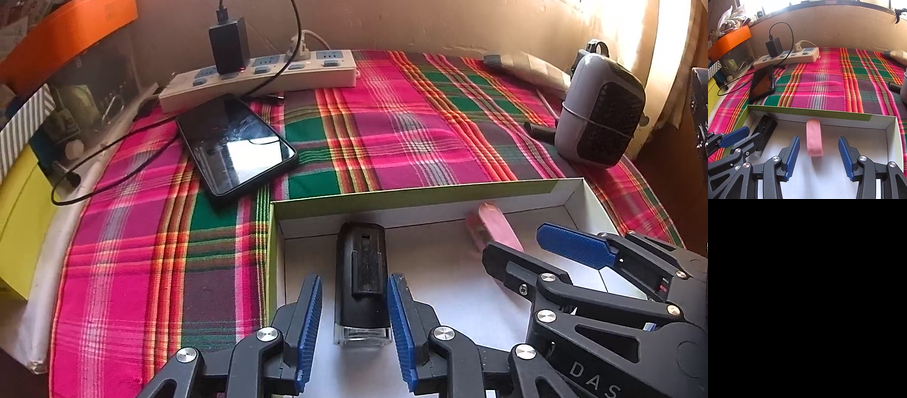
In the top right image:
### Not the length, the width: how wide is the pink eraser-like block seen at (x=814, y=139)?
About 18 millimeters.

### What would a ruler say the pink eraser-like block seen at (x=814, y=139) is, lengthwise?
About 48 millimeters.

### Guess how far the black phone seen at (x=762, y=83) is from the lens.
About 240 millimeters.

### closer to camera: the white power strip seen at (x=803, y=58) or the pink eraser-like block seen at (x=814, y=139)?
The pink eraser-like block.

